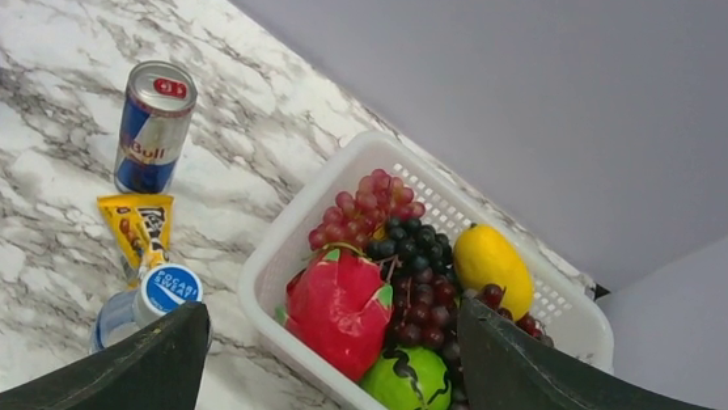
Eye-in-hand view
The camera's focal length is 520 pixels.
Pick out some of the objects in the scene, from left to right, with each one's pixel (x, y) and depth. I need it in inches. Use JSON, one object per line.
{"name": "yellow snack packet", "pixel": [139, 224], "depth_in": 17.3}
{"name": "blue silver drink can", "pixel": [160, 96], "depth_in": 15.5}
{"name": "clear plastic bottle", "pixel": [168, 286], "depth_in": 9.7}
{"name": "red dragon fruit", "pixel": [339, 307], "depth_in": 16.7}
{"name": "red grape bunch", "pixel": [354, 219], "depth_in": 19.4}
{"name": "yellow fruit", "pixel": [482, 257], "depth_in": 19.9}

